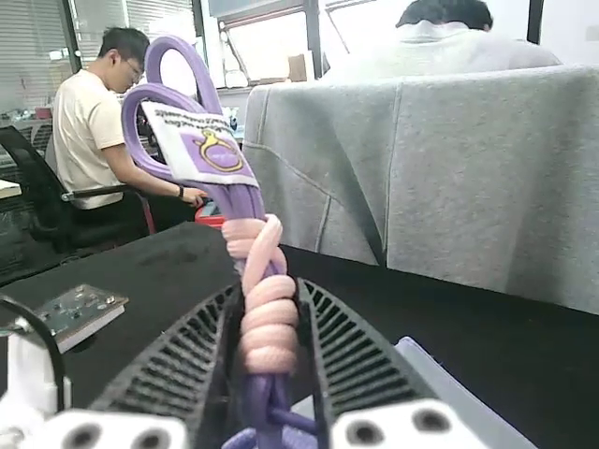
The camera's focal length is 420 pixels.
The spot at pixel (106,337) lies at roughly 16.7 in from the camera.
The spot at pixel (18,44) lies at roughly 114.7 in from the camera.
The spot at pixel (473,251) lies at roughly 18.9 in from the camera.
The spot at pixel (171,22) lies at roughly 122.6 in from the camera.
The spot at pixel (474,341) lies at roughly 14.4 in from the camera.
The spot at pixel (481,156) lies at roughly 17.6 in from the camera.
